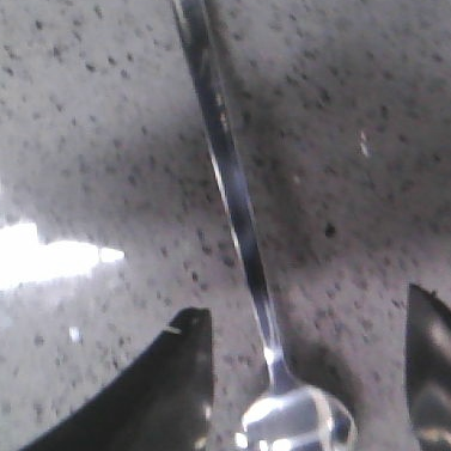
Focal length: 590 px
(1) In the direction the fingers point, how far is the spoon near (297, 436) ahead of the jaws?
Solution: 4.2 cm
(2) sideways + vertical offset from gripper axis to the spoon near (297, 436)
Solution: 0.5 cm left, 6.1 cm down
